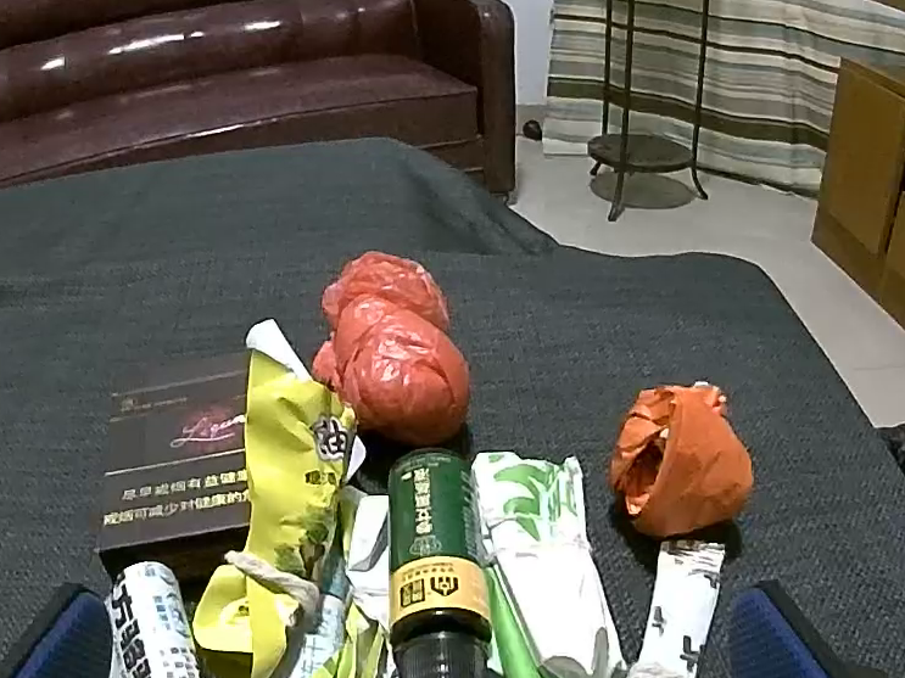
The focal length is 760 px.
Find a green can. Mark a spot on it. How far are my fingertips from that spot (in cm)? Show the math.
Where the fingertips would meet: at (421, 582), depth ~ 13.1 cm
Green can: at (436, 632), depth ~ 14.4 cm
Ahead = object depth - fingertip depth = 14.4 - 13.1 = 1.3 cm
Right of the fingertips ~ 0.3 cm
Down from the fingertips ~ 1.4 cm
Straight-line distance = sqrt(ahead**2 + right**2 + down**2) = sqrt(1.3**2 + 0.3**2 + 1.4**2) = 1.9 cm
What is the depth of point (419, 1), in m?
1.875
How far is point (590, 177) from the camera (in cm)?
203.7
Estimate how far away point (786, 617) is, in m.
0.091
